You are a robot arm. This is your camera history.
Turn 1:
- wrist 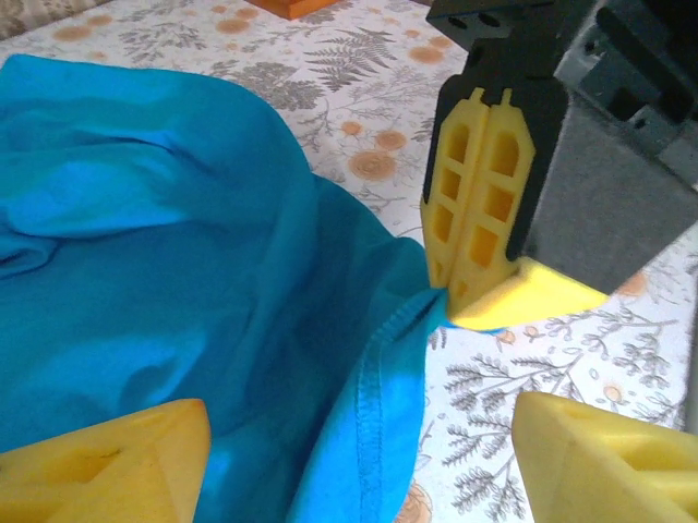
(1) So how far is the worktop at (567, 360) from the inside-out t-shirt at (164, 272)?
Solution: 9.9 inches.
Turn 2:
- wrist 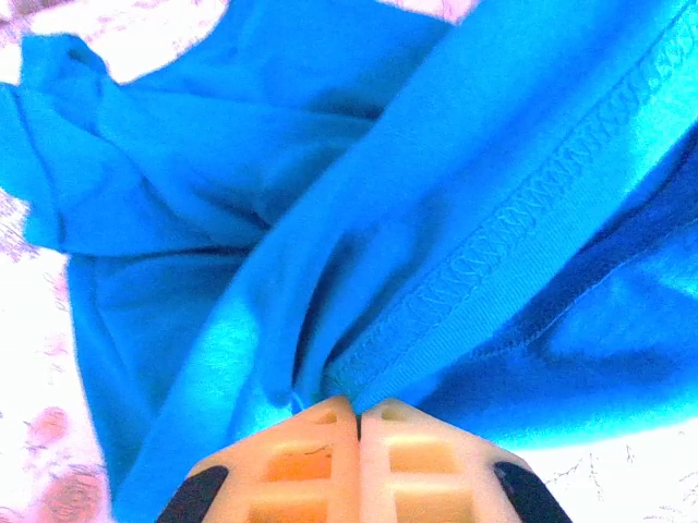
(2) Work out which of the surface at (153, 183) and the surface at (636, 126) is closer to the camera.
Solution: The surface at (636, 126).
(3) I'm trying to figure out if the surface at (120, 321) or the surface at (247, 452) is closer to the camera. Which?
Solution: The surface at (247, 452).
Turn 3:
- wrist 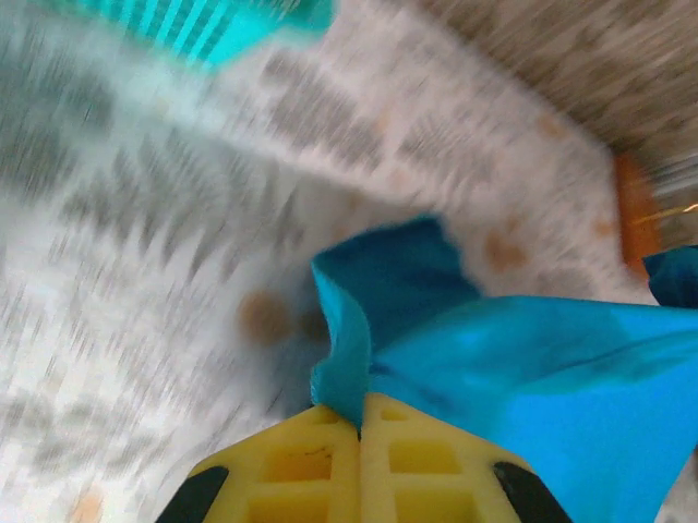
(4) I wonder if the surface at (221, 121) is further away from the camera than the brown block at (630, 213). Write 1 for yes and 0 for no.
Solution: 0
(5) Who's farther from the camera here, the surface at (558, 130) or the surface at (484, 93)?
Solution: The surface at (558, 130).
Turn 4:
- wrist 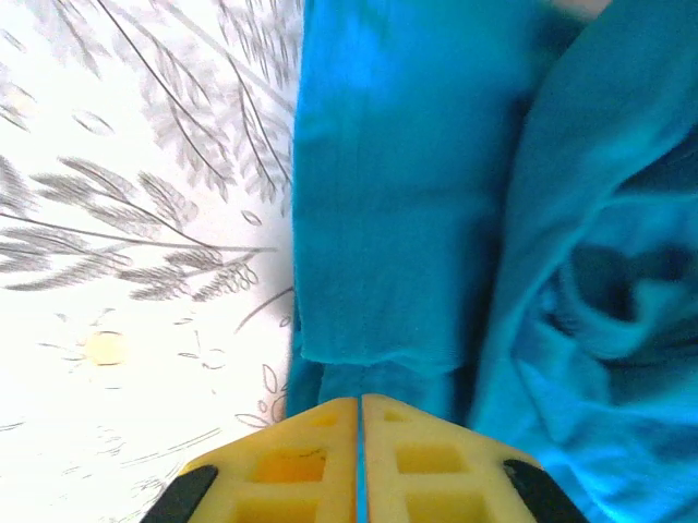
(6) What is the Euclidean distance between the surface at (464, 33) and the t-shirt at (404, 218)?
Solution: 2.3 inches.
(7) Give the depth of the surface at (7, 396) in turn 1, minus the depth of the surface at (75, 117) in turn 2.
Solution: -1.9 inches.
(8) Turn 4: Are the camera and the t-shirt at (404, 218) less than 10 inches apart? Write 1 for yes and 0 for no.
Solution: 1
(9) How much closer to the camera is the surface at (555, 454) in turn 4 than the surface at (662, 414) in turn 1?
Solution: 3.7 inches.
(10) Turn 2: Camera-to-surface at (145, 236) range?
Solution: 8.9 inches.
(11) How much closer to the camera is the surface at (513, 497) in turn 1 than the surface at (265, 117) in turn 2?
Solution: 2.1 inches.
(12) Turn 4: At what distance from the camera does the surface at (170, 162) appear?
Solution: 4.6 inches.
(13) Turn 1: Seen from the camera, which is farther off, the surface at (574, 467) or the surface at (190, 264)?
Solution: The surface at (190, 264).
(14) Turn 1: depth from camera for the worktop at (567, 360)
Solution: 10.0 inches.
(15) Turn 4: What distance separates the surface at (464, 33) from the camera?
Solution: 4.9 inches.
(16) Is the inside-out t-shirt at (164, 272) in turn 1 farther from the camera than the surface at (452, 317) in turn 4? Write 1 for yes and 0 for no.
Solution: 1
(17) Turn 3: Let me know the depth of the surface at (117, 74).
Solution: 10.7 inches.
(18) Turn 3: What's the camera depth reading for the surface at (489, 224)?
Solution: 18.9 inches.
